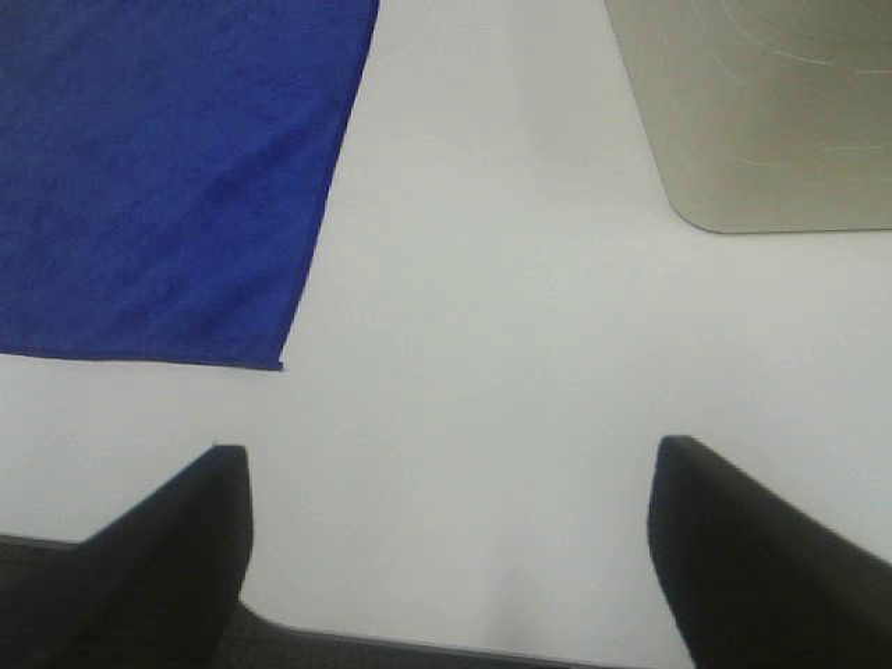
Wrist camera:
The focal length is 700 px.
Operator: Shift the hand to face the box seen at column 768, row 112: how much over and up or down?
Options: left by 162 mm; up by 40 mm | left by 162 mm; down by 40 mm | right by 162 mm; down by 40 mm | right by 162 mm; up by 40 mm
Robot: right by 162 mm; up by 40 mm
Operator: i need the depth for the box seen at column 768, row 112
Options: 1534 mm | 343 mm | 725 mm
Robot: 343 mm
